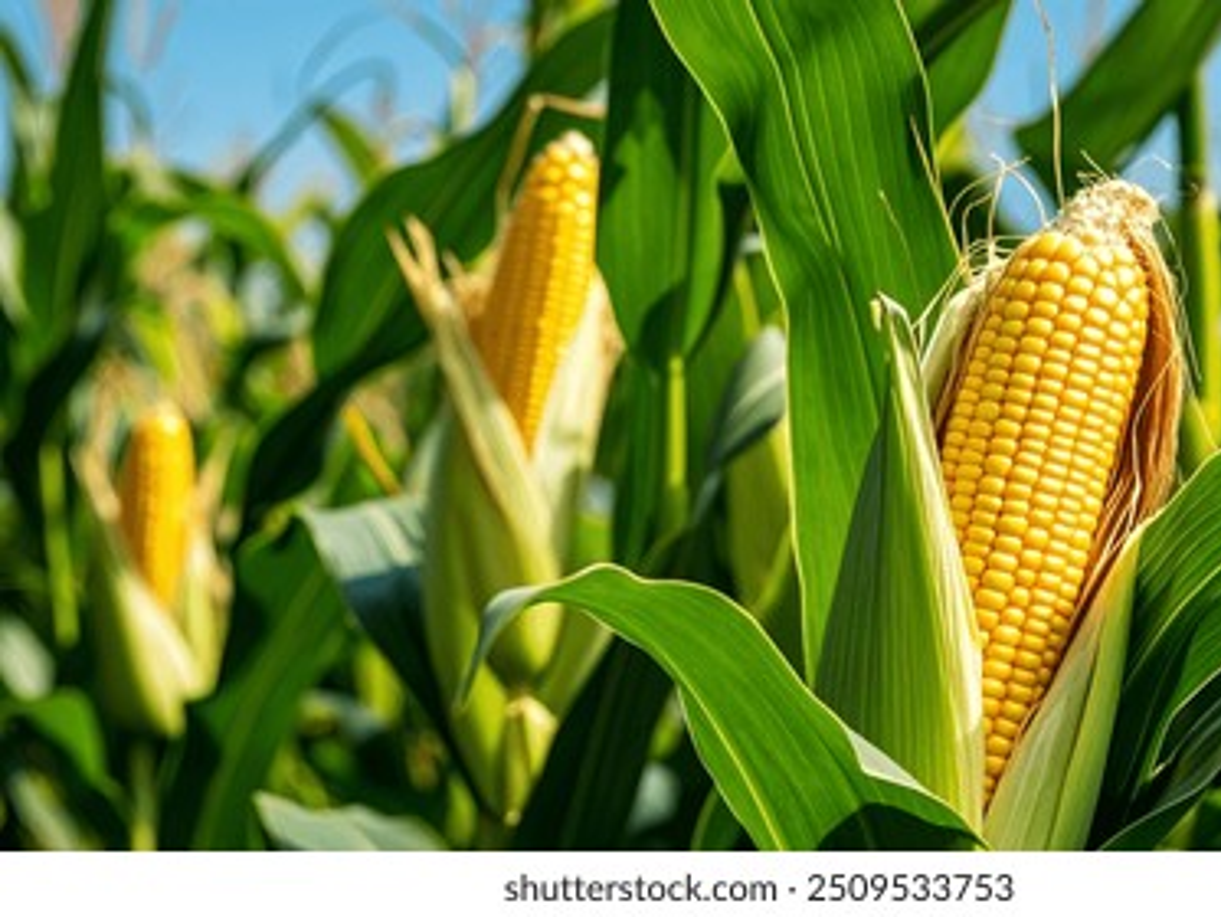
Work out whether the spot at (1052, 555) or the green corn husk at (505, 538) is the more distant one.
green corn husk at (505, 538)
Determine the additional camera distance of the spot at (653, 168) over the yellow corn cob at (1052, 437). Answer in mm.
197
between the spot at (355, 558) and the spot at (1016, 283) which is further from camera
spot at (355, 558)
